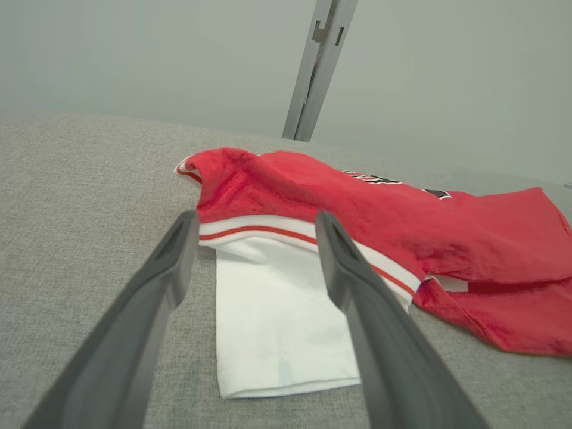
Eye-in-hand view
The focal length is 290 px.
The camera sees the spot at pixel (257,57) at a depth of 600 mm.
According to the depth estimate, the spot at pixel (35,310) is 148 mm from the camera.
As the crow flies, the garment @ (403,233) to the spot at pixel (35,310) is 235 mm.
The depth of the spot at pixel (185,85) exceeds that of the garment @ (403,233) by 394 mm.
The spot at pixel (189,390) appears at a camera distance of 146 mm.
